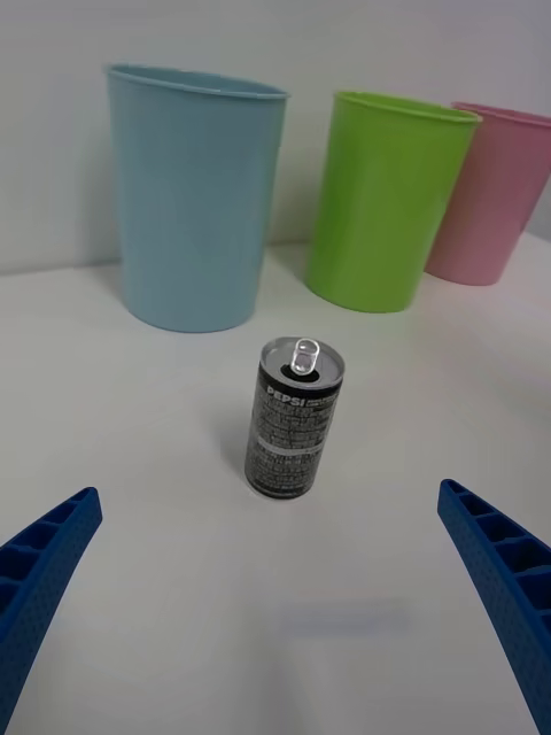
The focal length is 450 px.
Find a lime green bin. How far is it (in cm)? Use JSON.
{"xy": [387, 182], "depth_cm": 47.3}
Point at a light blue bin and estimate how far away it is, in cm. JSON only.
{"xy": [195, 177], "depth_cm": 37.7}
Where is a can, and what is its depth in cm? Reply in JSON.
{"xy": [297, 392], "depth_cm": 25.5}
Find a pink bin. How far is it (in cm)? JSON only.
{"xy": [507, 164], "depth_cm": 57.4}
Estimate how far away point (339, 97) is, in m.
0.47
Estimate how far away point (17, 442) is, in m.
0.32
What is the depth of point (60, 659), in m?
0.21
